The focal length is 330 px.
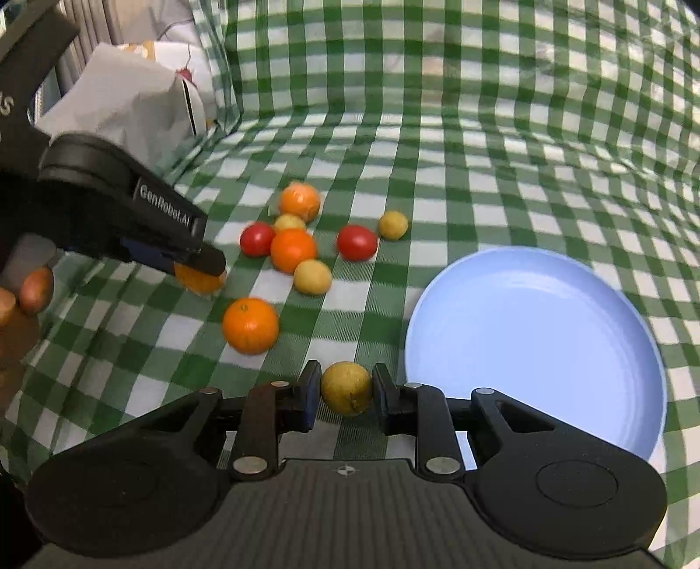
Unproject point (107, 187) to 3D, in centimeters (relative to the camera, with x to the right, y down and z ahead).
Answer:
(-8.2, -3.6, 8.6)

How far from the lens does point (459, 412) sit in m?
0.087

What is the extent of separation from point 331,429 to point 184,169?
40.2 cm

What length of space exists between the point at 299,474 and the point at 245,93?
0.591 meters

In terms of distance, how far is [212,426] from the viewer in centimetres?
7.6

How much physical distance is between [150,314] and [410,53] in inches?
19.53

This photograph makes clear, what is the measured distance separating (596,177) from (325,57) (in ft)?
1.471

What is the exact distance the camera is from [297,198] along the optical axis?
0.289 meters

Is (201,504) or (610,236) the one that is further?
(610,236)

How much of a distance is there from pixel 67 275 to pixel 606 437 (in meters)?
0.469

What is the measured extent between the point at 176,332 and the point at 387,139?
35.2 centimetres

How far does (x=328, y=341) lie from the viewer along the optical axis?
221mm

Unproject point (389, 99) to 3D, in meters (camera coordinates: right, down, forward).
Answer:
(0.067, -0.309, 0.455)

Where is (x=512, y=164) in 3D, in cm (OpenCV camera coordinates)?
(21.4, -16.5, 36.1)

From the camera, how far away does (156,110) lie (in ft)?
1.114

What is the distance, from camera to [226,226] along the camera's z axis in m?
0.308

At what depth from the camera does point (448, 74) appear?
0.410m

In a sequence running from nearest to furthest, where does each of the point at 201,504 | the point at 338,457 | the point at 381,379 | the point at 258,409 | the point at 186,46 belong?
the point at 201,504, the point at 258,409, the point at 381,379, the point at 338,457, the point at 186,46

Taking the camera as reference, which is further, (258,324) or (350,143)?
(350,143)

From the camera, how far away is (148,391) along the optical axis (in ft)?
0.633

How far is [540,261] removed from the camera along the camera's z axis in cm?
23.0

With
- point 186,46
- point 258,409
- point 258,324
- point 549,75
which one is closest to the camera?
point 258,409

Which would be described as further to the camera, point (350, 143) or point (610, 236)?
point (350, 143)
